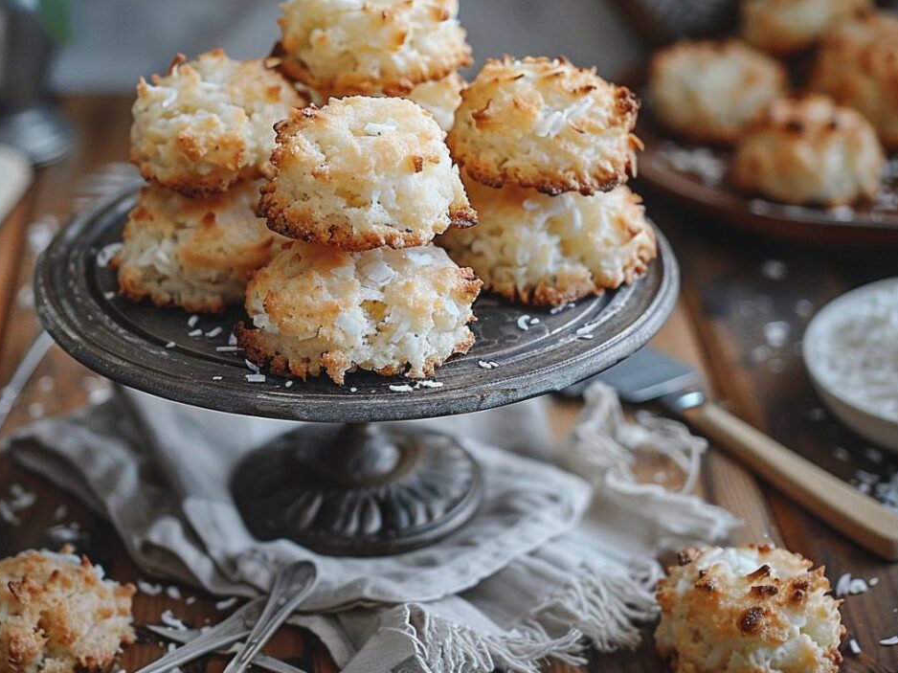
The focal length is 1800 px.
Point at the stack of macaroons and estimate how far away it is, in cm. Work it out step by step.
Pixel: (360, 245)
Edges: (344, 380), (371, 98)
Size in pixels = sqrt((371 - 344)**2 + (380 - 98)**2) = 283 px
Actual size ~ 7.5 cm
Distance from the camera = focal length * actual size / size in pixels = 1800 * 7.5 / 283 = 47.7 cm
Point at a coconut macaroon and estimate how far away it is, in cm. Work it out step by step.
Pixel: (357, 311)
Edges: (235, 329), (470, 306)
Size in pixels = sqrt((470 - 235)**2 + (329 - 306)**2) = 236 px
Actual size ~ 6.3 cm
Distance from the camera = focal length * actual size / size in pixels = 1800 * 6.3 / 236 = 48.1 cm
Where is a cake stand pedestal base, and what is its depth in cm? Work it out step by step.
Pixel: (357, 487)
Edges: (231, 489), (480, 487)
Size in pixels = sqrt((480 - 231)**2 + (489 - 487)**2) = 249 px
Actual size ~ 7.9 cm
Distance from the camera = focal length * actual size / size in pixels = 1800 * 7.9 / 249 = 57.1 cm
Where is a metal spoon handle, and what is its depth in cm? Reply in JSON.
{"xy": [0, 409], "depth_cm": 62.6}
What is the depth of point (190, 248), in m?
0.500
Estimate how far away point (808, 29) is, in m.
0.806
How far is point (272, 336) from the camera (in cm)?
47.8
